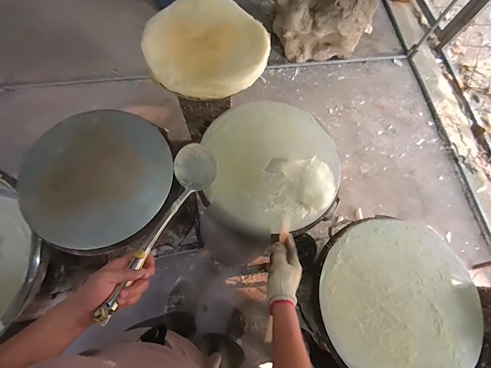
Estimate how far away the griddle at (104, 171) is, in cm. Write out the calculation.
Edges: (17, 179), (173, 179)
Real size ≈ 42.8 cm
Apparent size = 173 - 17 = 156 px
Focal length ≈ 270 px
Distance from the camera = focal length · real size / apparent size = 270 · 42.8 / 156 = 74.1 cm
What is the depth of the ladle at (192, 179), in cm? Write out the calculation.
Edges: (199, 143), (104, 325)
Real size ≈ 37.2 cm
Apparent size = √((199 - 104)² + (325 - 143)²) = 205 px
Distance from the camera = focal length · real size / apparent size = 270 · 37.2 / 205 = 49.0 cm
